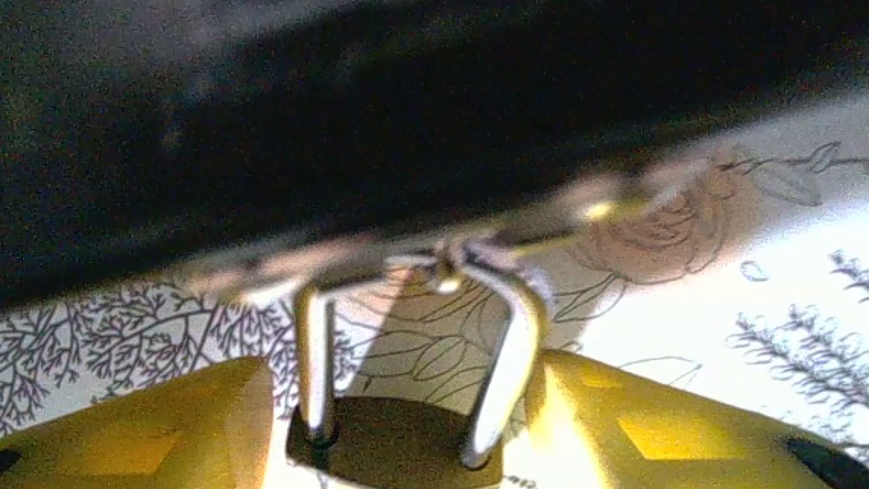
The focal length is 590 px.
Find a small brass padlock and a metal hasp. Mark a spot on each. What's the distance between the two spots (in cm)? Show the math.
Small brass padlock: at (377, 462), depth ~ 8.8 cm
Metal hasp: at (512, 366), depth ~ 9.0 cm
Gap in the image plane ~ 2.5 cm
Depth gap = 9.0 - 8.8 = 0.2 cm
Distance = sqrt(gap in the image plane**2 + depth gap**2) = sqrt(2.5**2 + 0.2**2) = 2.5 cm
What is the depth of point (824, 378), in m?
0.099
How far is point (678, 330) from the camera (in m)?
0.101
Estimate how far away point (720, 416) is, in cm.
6.9
